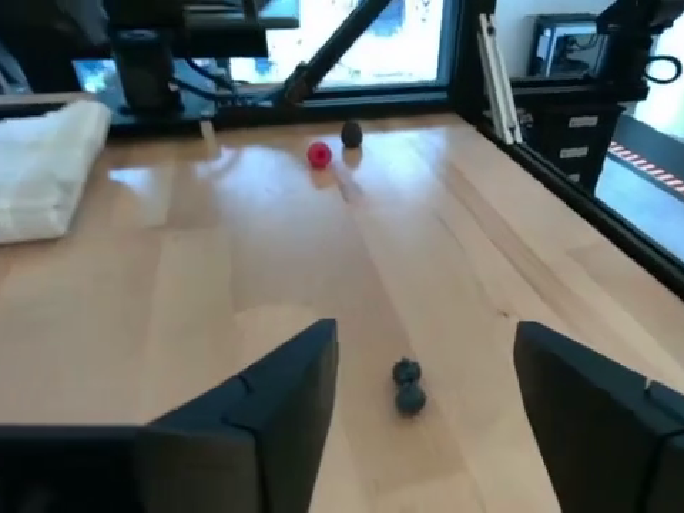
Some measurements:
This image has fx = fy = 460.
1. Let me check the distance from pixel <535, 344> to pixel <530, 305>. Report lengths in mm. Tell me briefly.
The distance is about 212mm.
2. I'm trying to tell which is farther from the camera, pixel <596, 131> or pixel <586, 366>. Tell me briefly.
pixel <596, 131>
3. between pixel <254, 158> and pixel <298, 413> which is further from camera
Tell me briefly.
Probably pixel <254, 158>.
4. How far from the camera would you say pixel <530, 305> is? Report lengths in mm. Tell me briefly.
285mm from the camera.
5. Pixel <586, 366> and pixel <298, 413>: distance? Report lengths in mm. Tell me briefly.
Just about 49mm.
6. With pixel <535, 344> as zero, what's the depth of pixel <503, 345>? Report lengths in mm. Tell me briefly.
Pixel <503, 345> is 169mm farther back.
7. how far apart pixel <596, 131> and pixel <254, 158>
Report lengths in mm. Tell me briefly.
It's about 465mm.
